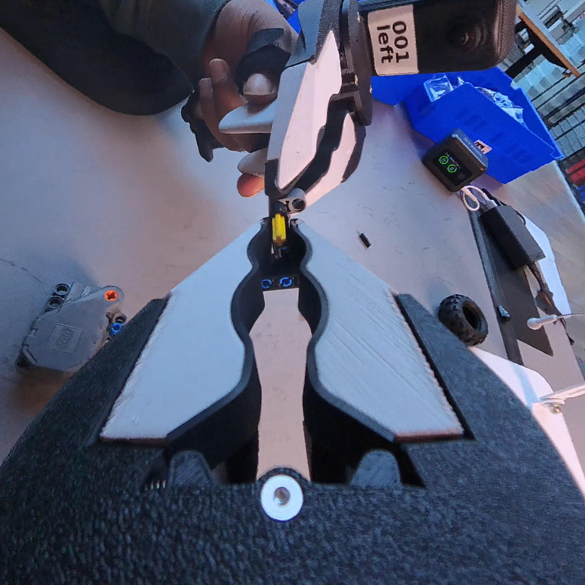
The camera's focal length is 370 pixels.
<question>Range to the spot at pixel <179, 143> (cm)? Tell me briefly.</question>
<answer>Somewhere near 29.9 cm.</answer>
<question>Range to the spot at pixel <514, 173> (cm)? Tell me briefly.</question>
<answer>Somewhere near 69.4 cm.</answer>
<question>Range to the spot at pixel <63, 223> (cm)? Tell me briefly.</question>
<answer>Somewhere near 22.0 cm.</answer>
<question>Range to the spot at pixel <283, 190> (cm)? Tell me briefly.</question>
<answer>Somewhere near 14.5 cm.</answer>
<question>Range to the spot at pixel <235, 227> (cm)? Tell me briefly.</question>
<answer>Somewhere near 29.6 cm.</answer>
<question>Range to the spot at pixel <68, 295> (cm)? Tell me briefly.</question>
<answer>Somewhere near 19.2 cm.</answer>
<question>At what distance from the camera does the spot at pixel <43, 100> appear (cm)? Tell me briefly.</question>
<answer>I'd estimate 24.4 cm.</answer>
